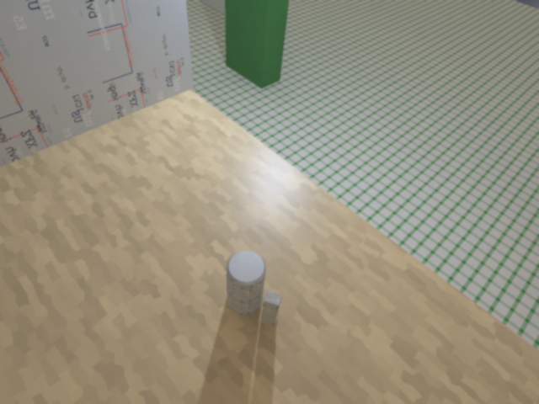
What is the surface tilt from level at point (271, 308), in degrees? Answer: 89°
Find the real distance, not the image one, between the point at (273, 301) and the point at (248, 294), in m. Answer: 0.044 meters
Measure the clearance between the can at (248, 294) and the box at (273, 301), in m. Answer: 0.012 meters
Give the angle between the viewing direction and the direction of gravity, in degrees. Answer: 41°
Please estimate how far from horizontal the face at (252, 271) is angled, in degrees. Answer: 0°
